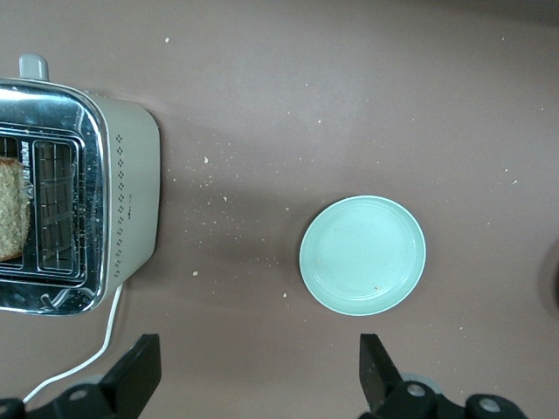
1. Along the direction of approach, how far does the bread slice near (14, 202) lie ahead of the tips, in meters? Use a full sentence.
The forward offset of the bread slice near (14, 202) from the gripper's fingertips along the gripper's axis is 0.19 m.
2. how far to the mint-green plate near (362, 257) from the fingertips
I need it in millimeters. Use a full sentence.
The separation between the fingertips and the mint-green plate near (362, 257) measures 406 mm.
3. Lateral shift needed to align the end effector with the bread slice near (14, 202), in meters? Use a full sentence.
The left/right displacement of the bread slice near (14, 202) relative to the tool tip is 0.27 m left.
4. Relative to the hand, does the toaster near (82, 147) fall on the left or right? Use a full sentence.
Relative to the gripper, the toaster near (82, 147) is on the left.
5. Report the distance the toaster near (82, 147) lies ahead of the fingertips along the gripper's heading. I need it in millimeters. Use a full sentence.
The toaster near (82, 147) lies ahead of the gripper tips, along the gripper axis, by 176 mm.
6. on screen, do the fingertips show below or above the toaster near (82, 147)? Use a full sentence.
The fingertips appear below the toaster near (82, 147) in the picture.
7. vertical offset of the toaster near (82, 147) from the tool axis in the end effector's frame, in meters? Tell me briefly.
Shift 0.11 m up.
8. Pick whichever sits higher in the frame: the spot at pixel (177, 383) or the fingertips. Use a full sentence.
The fingertips are higher in the frame.
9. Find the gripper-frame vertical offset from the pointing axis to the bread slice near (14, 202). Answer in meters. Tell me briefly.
It's 0.06 m up in the gripper's frame.
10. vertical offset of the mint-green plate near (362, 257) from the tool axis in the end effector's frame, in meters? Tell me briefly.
Shift 0.04 m down.
